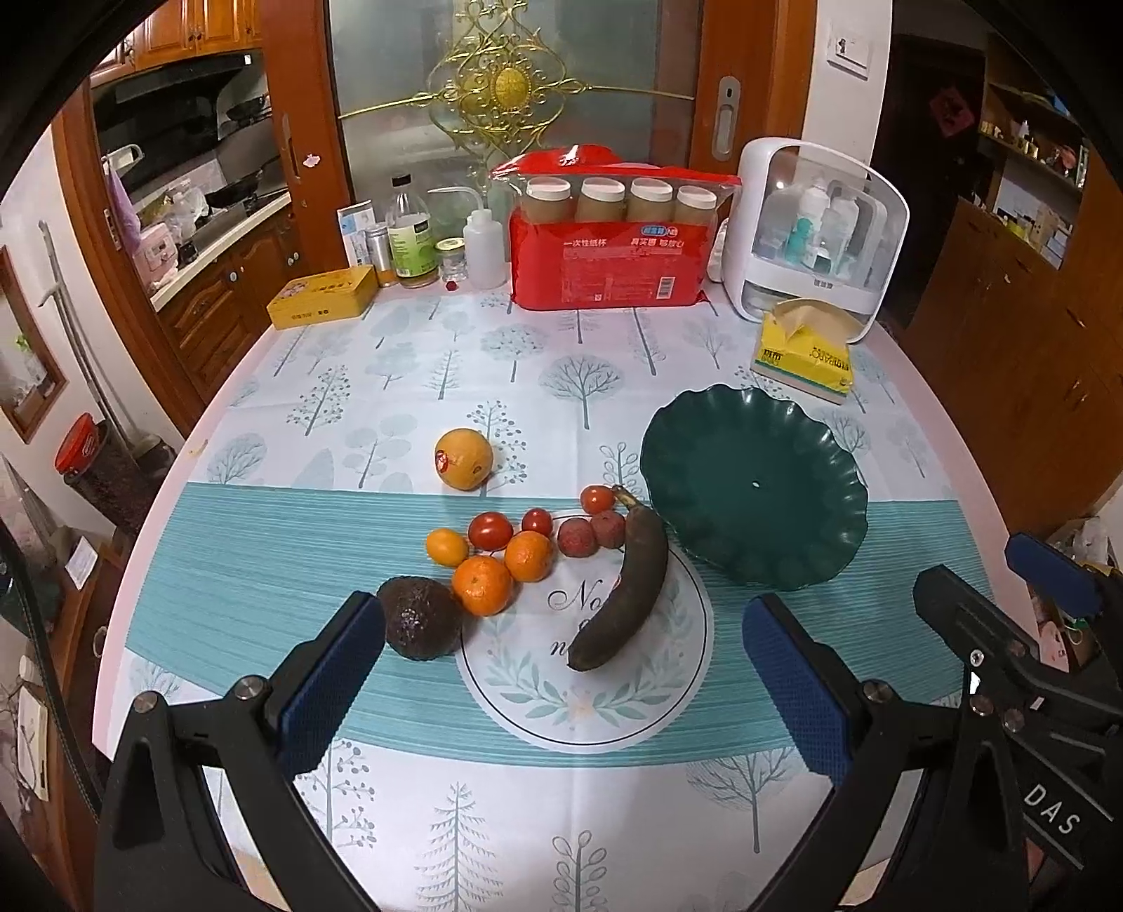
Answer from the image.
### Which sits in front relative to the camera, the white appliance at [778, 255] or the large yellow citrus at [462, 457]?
the large yellow citrus

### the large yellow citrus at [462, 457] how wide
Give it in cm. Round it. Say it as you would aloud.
five centimetres

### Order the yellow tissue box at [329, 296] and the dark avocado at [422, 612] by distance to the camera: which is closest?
the dark avocado

